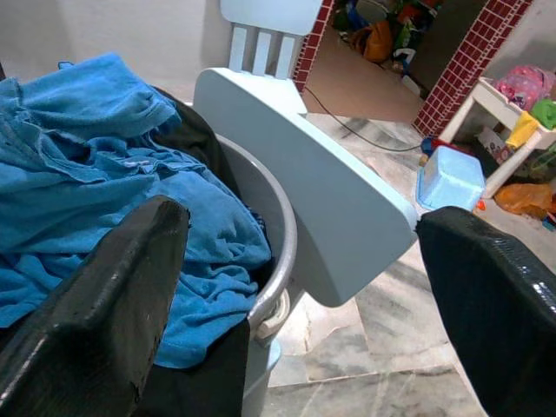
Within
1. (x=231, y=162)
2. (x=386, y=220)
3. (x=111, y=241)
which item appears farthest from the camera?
(x=231, y=162)

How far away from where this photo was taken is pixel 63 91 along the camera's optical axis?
287mm

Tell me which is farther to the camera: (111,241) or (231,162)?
(231,162)

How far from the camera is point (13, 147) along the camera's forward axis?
0.234 meters

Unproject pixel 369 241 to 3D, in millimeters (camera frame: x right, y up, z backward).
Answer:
(107, -41, -405)

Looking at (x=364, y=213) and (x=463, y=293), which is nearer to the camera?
(x=463, y=293)

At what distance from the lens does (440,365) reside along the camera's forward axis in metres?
1.025

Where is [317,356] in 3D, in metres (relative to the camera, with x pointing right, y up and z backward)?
(0.111, -0.406, -0.948)

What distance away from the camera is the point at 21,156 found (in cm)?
23.6

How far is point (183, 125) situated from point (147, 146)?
14.1 cm

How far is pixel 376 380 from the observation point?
3.097ft

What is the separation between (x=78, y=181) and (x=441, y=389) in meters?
1.076

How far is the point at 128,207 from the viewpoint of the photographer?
0.269 metres

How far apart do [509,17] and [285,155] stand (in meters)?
1.739

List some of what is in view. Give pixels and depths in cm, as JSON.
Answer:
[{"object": "basket", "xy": [275, 251], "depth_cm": 37.7}]

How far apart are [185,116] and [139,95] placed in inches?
6.30

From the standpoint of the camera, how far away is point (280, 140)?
45.3cm

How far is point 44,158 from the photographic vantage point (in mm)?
239
